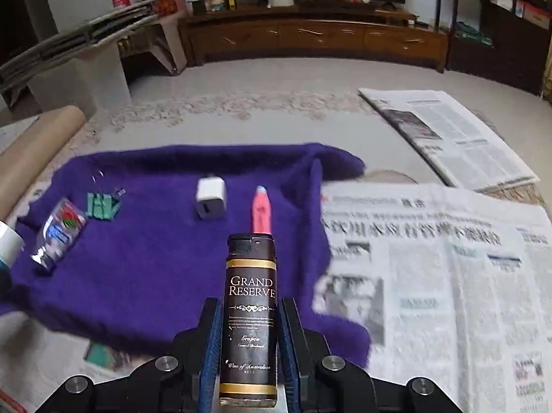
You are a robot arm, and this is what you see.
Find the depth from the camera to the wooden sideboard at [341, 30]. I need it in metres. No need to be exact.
Roughly 1.51 metres
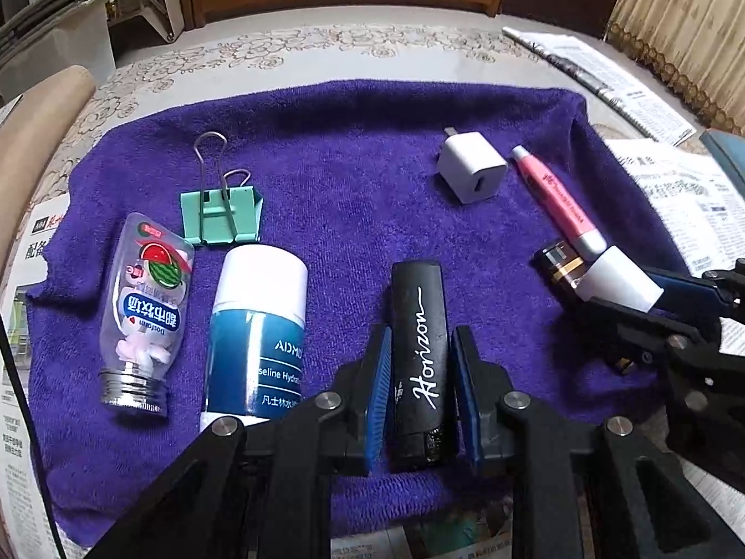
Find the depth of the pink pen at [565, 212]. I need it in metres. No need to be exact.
Roughly 0.18 metres
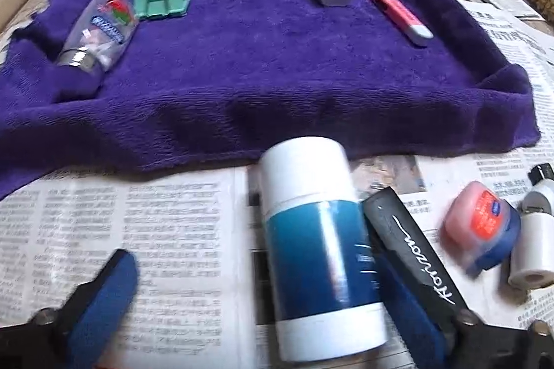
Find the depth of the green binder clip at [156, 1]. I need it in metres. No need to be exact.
Roughly 0.20 metres
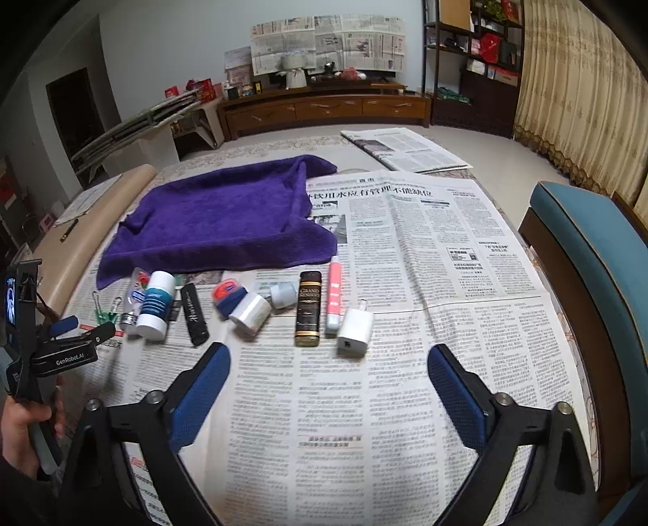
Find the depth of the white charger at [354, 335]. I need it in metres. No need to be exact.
Roughly 0.19 metres
